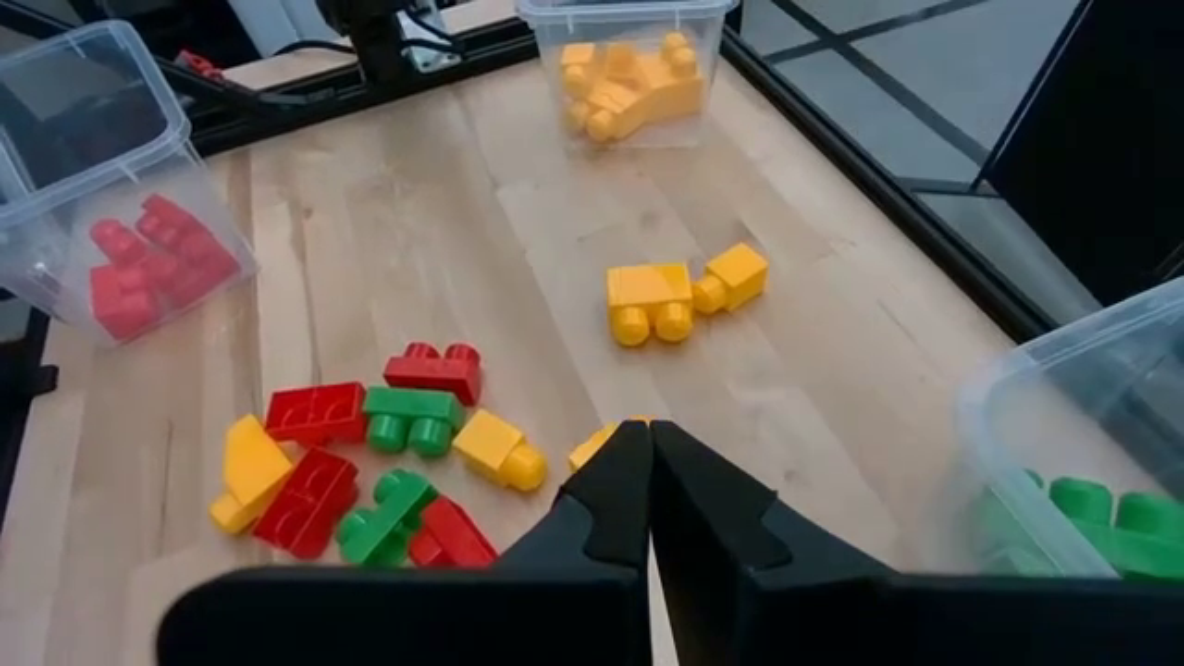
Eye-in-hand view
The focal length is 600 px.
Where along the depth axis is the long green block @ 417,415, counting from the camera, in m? 0.407 m.
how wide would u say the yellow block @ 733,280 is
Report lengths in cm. 4.1 cm.
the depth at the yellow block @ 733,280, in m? 0.449 m.
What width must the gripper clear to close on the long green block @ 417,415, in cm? 3.8 cm.
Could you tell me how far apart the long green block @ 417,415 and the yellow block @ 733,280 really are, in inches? 9.8 in.
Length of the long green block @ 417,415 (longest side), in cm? 6.2 cm.
